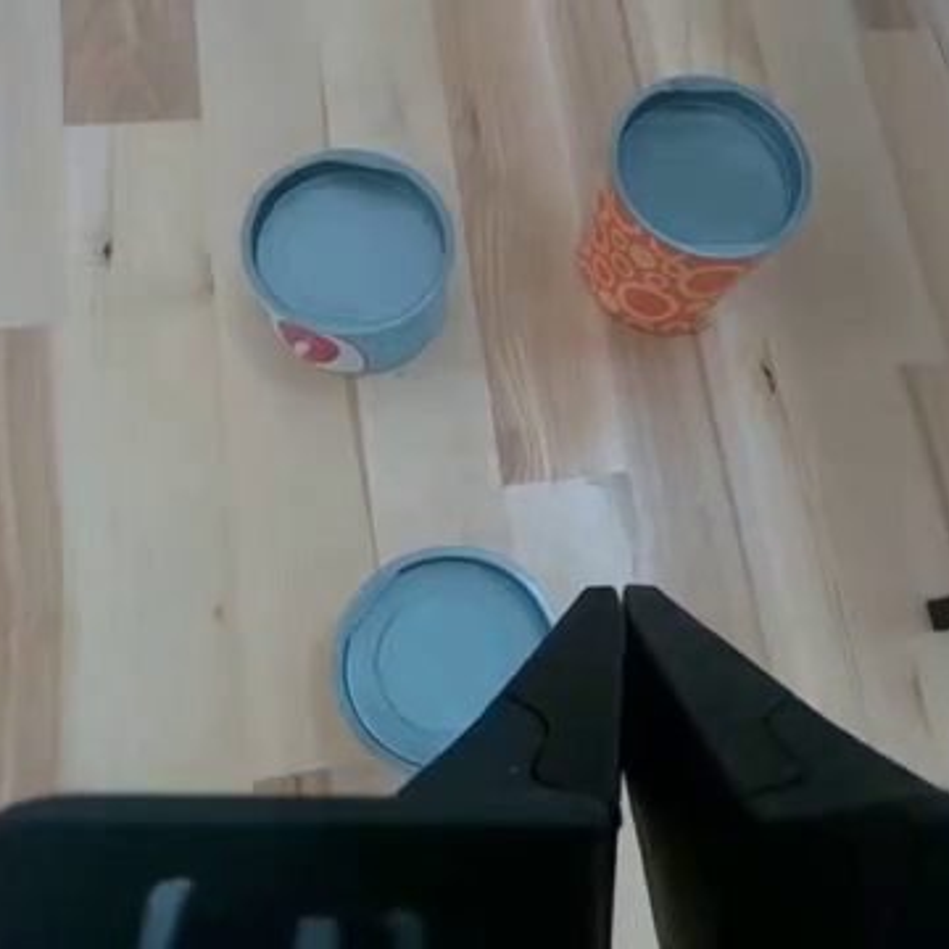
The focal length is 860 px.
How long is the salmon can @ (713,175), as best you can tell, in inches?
3.3 in
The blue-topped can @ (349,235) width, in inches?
2.5 in
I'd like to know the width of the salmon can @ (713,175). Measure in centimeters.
5.8 cm
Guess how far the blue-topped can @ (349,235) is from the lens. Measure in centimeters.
27.3 cm
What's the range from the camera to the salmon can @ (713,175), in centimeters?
27.0 cm
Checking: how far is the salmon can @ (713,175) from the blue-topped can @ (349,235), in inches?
4.6 in
